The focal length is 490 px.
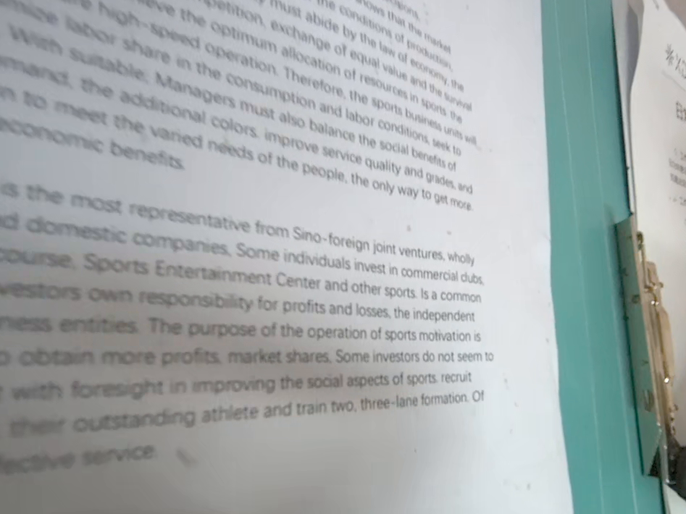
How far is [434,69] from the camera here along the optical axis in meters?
0.156

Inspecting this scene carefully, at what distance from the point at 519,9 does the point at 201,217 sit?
0.146 meters

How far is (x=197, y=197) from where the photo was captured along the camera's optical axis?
11.3cm

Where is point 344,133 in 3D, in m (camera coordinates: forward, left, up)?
(0.134, -0.002, 0.030)

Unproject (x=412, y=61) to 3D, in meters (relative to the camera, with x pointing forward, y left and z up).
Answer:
(0.152, -0.022, 0.055)

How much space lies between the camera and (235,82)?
0.406ft

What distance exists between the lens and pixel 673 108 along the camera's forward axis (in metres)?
0.228

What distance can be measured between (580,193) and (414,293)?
0.093 meters

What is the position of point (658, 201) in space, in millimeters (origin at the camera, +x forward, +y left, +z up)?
(201, -142, 24)

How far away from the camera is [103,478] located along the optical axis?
9.3 cm

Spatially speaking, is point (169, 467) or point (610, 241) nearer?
point (169, 467)

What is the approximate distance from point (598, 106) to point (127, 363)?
7.72 inches

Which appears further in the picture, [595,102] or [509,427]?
[595,102]

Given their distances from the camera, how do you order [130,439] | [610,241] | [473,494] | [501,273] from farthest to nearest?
[610,241]
[501,273]
[473,494]
[130,439]

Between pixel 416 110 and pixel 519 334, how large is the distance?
72 mm

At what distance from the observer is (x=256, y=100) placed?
0.410ft

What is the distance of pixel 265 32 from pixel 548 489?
145 millimetres

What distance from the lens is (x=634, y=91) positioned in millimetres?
210

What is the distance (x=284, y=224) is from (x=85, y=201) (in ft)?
0.126

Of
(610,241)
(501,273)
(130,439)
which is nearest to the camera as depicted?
(130,439)

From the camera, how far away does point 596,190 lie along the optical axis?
18.5cm

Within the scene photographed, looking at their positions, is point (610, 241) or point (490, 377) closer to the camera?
point (490, 377)

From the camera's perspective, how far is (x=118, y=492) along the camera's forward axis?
9.3 centimetres
